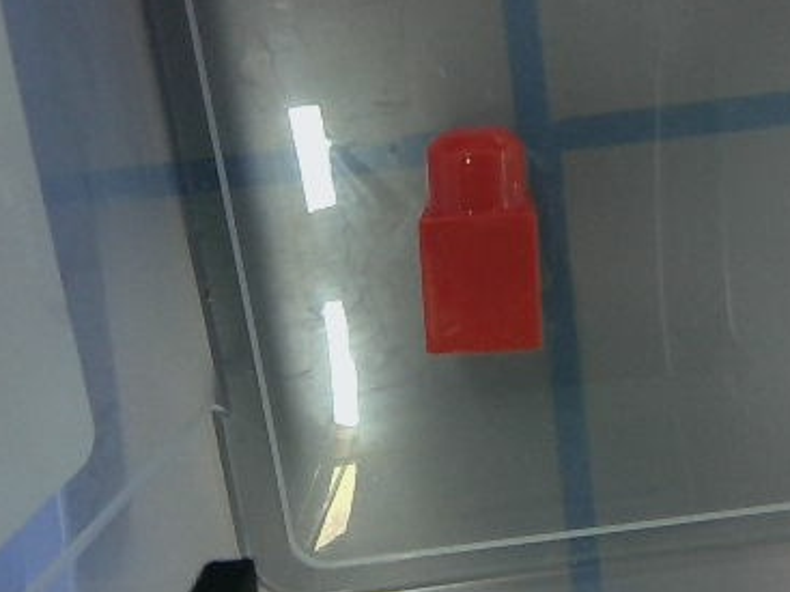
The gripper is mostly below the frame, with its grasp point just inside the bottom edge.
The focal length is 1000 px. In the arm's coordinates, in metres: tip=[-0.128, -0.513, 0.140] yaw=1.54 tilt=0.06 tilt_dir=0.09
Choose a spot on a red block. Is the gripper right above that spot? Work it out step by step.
Red block: pixel (481, 242)
Spot straight below the gripper: (519, 327)
Offset right in the picture ≈ -0.011 m
Offset up in the picture ≈ 0.034 m
Picture right, in the arm's axes = (cos(yaw), sin(yaw)) = (cos(1.54), sin(1.54)) = (0.031, 1.000)
Picture up, in the arm's axes = (-sin(yaw), cos(yaw)) = (-1.000, 0.031)
Move = offset right × picture right + offset up × picture up = -0.011 × (0.031, 1.000) + 0.034 × (-1.000, 0.031) = (-0.034, -0.010) m
New position = tip + move = (-0.128, -0.513) + (-0.034, -0.010) = (-0.162, -0.523) m
Distance to move = √((-0.034)² + (-0.010)²) = 0.035 m
Lined up (within 0.02 m)? 0.035 ≥ 0.02, so no
